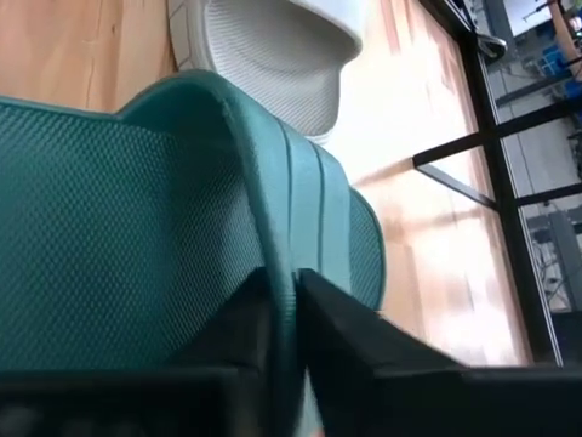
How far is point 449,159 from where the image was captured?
392mm

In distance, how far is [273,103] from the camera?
0.182m

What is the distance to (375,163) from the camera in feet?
0.914

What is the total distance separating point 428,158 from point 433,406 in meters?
0.302

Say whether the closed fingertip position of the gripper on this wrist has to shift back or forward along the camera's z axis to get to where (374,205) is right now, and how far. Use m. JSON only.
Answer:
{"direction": "forward", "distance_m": 0.153}

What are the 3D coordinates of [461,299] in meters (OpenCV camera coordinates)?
(0.136, 0.065, 0.331)

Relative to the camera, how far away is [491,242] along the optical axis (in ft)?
1.399

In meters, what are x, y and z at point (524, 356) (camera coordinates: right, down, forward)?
(0.231, 0.137, 0.414)

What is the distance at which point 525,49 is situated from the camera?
285.2cm

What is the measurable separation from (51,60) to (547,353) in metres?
0.488

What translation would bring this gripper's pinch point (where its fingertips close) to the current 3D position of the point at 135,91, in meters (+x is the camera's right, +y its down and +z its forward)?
(-0.061, -0.066, 0.037)

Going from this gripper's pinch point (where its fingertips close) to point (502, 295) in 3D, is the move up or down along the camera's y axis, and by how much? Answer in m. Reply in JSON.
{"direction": "down", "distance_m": 0.059}

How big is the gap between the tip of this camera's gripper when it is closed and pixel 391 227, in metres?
0.176

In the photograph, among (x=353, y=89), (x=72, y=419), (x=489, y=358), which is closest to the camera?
(x=72, y=419)

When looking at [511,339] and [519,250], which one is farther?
[519,250]

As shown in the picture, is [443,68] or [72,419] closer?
[72,419]

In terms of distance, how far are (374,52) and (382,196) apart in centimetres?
12.9

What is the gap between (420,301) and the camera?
27.8cm

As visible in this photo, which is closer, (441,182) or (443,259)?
(443,259)

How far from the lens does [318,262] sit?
123 millimetres

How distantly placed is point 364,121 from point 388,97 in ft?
0.192

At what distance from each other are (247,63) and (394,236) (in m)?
0.157

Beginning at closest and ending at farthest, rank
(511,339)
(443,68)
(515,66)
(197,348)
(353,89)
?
(197,348) → (353,89) → (511,339) → (443,68) → (515,66)

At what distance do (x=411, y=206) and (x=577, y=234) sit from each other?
2.950 meters

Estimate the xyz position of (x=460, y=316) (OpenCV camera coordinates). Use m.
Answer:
(0.131, 0.076, 0.321)

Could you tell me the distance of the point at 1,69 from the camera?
11.3 centimetres

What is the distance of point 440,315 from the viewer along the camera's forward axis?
29.6 cm
